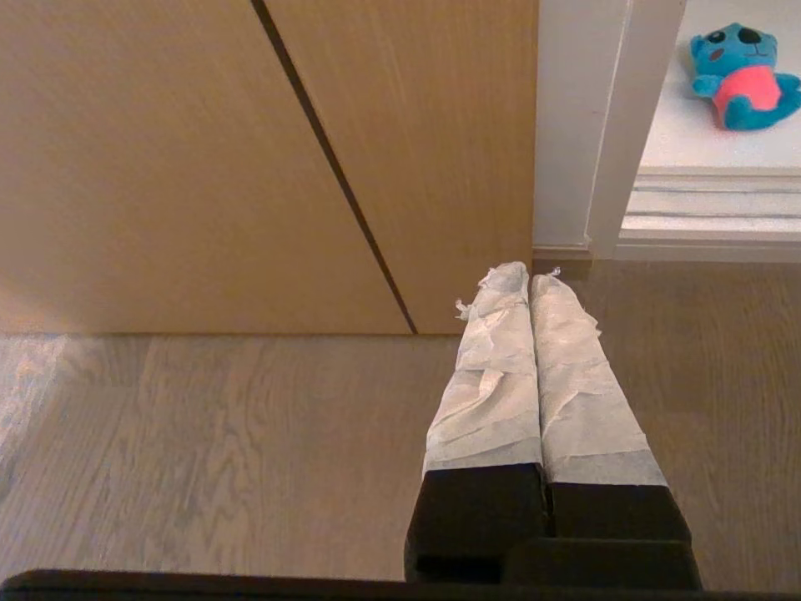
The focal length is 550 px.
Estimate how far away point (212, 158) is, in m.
0.41
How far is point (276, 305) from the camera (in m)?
0.65
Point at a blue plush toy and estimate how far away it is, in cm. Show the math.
Location: (758, 97)
Endpoints: (714, 31), (771, 125)
Size in pixels = √((771 − 714)² + (125 − 31)²) = 110 px
Physical size ≈ 15.2 cm
Depth = focal length × physical size ÷ size in pixels = 550 × 15.2 ÷ 110 = 76.0 cm
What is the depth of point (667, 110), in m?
0.78
